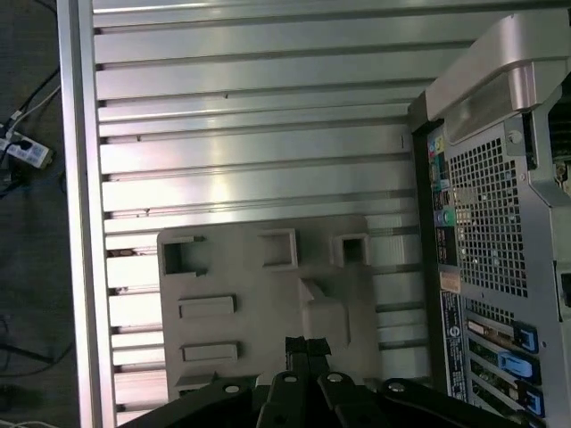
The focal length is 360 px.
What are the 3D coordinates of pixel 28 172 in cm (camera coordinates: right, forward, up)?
(-87.1, 119.0, 15.9)

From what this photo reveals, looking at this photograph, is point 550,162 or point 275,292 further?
point 275,292

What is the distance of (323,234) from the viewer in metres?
0.365

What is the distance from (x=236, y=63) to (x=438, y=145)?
223mm

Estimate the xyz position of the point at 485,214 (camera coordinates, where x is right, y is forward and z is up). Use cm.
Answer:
(15.6, 27.2, 0.4)

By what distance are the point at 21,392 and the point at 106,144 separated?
1.234 m

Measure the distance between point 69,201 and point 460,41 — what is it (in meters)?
0.450

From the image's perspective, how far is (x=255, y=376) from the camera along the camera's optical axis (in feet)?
1.164

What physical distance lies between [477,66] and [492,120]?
4.2cm

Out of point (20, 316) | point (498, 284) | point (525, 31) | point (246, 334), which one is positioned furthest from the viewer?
point (20, 316)

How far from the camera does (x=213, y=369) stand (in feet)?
1.160

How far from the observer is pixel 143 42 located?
1.226 feet

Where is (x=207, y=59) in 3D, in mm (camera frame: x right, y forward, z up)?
(-82, 377, 172)

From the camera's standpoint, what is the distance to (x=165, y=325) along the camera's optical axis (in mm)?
356

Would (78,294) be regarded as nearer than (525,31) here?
No

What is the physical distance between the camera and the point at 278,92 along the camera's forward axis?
0.376 m

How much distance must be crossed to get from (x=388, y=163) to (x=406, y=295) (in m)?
0.140

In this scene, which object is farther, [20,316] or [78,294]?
[20,316]

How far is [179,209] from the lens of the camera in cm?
37.2

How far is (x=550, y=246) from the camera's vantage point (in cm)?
20.6

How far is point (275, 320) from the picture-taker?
0.359 meters

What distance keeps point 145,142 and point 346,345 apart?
28.6 centimetres

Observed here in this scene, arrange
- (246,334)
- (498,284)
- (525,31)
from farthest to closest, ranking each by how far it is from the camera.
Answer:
(246,334) > (498,284) > (525,31)
